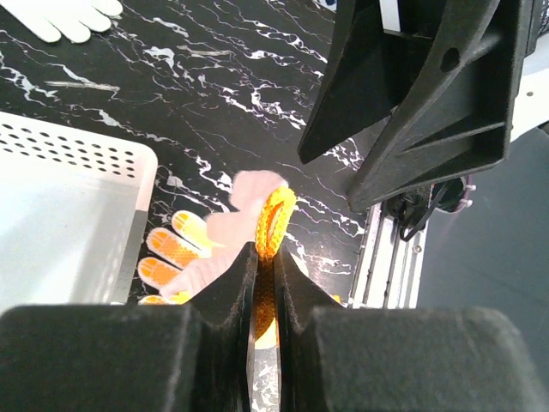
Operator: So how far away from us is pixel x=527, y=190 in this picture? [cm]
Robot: 58.9
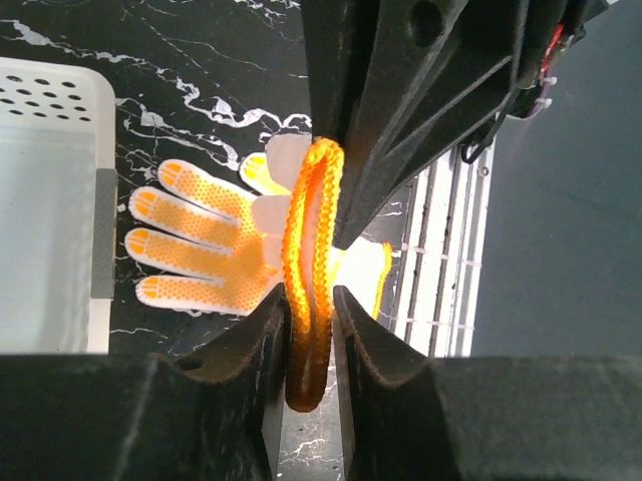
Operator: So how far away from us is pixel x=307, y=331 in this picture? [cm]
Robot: 11.7
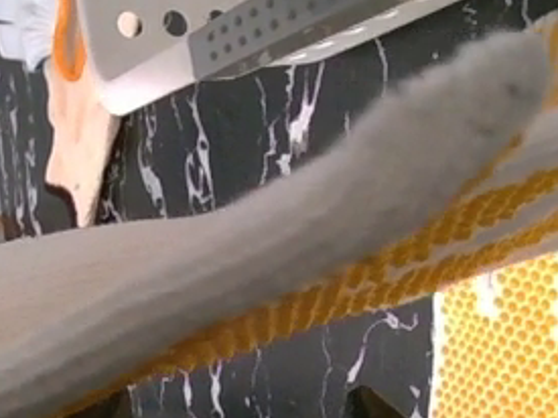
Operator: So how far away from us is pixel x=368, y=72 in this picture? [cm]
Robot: 27.3
